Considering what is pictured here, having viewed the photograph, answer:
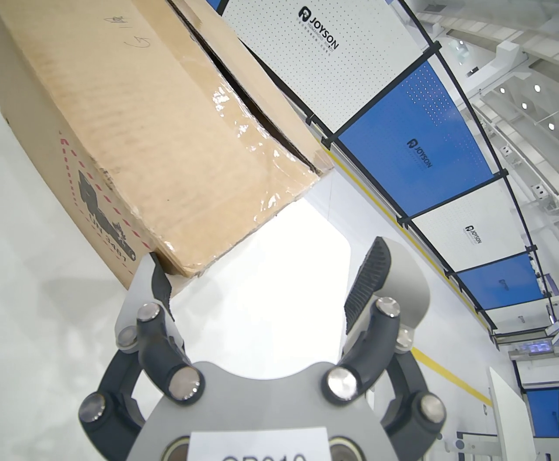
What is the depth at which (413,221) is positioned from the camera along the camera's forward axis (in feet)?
8.748

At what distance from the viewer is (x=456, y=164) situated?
205.2cm

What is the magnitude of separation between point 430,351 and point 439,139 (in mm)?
1917

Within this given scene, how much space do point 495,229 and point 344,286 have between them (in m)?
3.236

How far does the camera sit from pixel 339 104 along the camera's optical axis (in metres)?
1.995

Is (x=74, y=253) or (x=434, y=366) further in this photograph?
(x=434, y=366)

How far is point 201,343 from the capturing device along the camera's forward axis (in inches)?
9.75

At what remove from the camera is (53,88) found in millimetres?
106

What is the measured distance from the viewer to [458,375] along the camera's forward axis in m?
1.727

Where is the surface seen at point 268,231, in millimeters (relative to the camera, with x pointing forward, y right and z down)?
(378, -11, 4)

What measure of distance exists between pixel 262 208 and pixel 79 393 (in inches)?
9.02

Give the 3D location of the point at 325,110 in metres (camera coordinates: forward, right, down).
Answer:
(2.072, 0.522, -1.216)

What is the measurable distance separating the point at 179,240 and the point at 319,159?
0.156 metres

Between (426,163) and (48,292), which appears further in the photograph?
(426,163)

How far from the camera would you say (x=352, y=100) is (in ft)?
6.338

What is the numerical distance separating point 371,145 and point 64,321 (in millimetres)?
2573

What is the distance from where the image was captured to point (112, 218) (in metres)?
0.135

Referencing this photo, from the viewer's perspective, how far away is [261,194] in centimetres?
15.1

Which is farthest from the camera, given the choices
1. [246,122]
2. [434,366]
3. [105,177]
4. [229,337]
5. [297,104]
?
[297,104]

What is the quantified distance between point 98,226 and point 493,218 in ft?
11.437

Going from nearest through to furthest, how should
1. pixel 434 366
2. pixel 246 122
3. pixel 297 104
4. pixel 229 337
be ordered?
pixel 246 122 < pixel 229 337 < pixel 434 366 < pixel 297 104

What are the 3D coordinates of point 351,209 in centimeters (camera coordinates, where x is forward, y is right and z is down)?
(172.8, 63.9, -16.9)

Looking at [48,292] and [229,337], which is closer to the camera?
[48,292]
